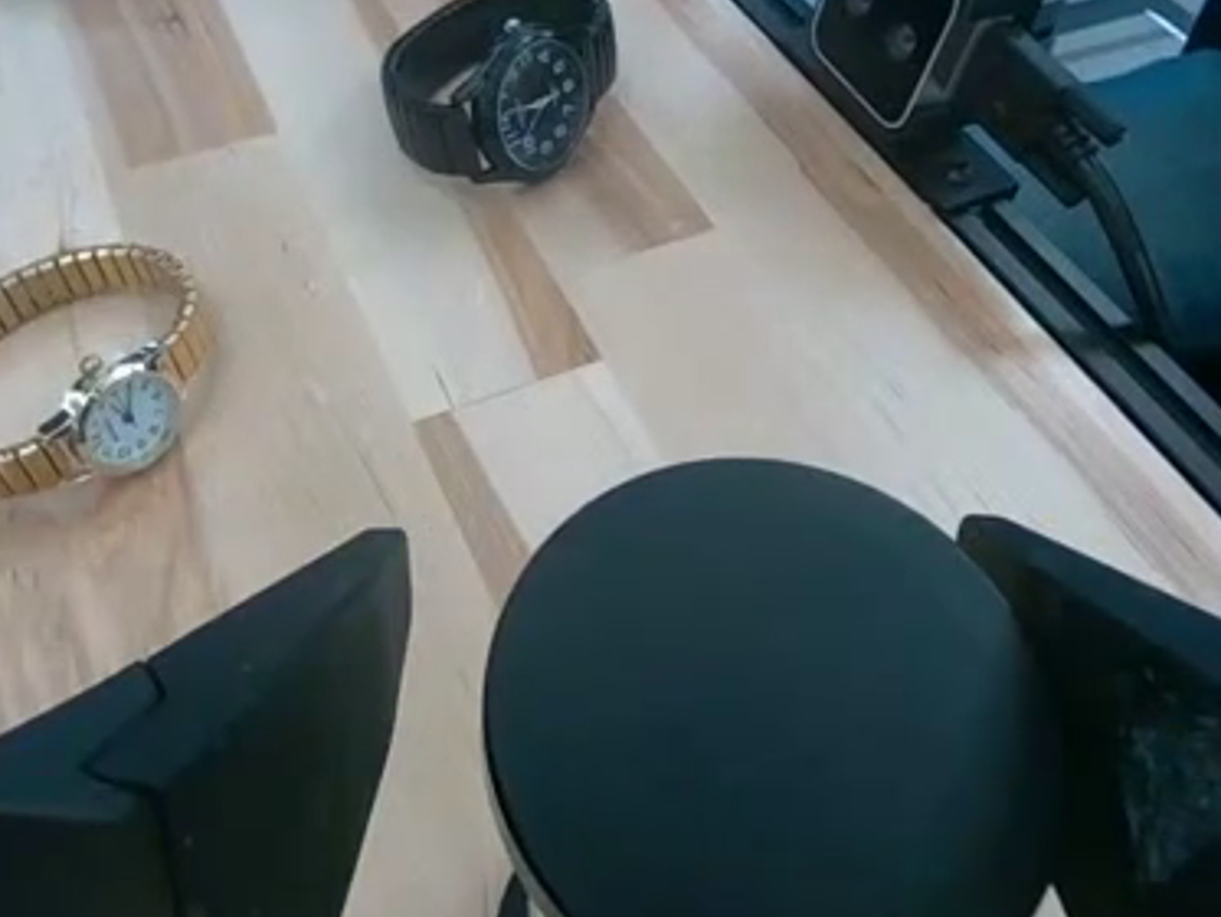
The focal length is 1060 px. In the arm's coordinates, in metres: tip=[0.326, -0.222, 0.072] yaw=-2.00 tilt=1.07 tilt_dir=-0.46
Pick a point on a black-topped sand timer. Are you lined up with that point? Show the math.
Black-topped sand timer: at (751, 699)
Spot straight below the gripper: (694, 564)
Offset right in the image ≈ 0.000 m
Offset up in the image ≈ -0.024 m
Image right, in the arm's axes = (cos(yaw), sin(yaw)) = (cos(-2.00), sin(-2.00)) = (-0.416, -0.909)
Image up, in the arm's axes = (-sin(yaw), cos(yaw)) = (0.909, -0.416)
Move = offset right × image right + offset up × image up = 0.000 × (-0.416, -0.909) + (-0.024) × (0.909, -0.416) = (-0.022, 0.010) m
Goal = tip + move = (0.326, -0.222) + (-0.022, 0.010) = (0.304, -0.212) m
Length of the move = √((-0.022)² + 0.010²) = 0.024 m
Lined up (within 0.02 m)? 0.024 ≥ 0.02, so no
